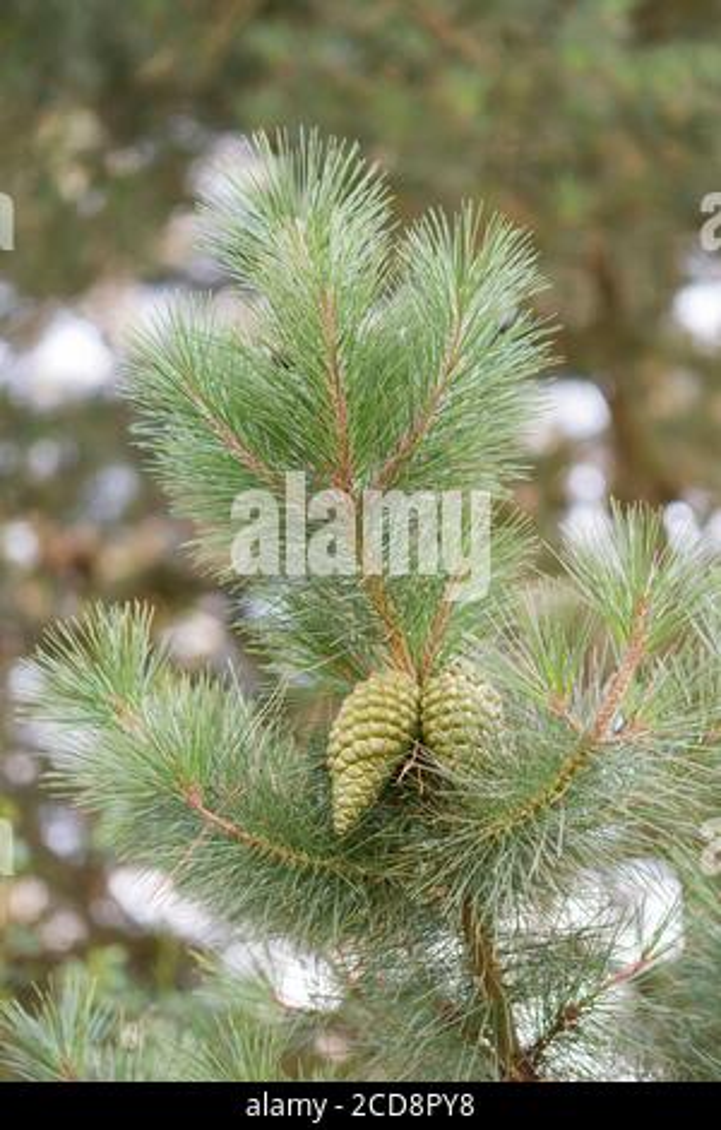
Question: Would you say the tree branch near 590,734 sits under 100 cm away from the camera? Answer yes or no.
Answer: no

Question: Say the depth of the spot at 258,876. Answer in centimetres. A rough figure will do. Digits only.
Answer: 158

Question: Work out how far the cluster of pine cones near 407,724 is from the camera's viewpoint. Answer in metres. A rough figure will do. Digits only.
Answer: 1.51

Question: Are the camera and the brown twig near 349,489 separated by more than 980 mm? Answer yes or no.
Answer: yes

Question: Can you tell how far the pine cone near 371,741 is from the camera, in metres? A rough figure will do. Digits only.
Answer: 1.49

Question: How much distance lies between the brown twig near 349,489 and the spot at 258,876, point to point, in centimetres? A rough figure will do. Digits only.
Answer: 25

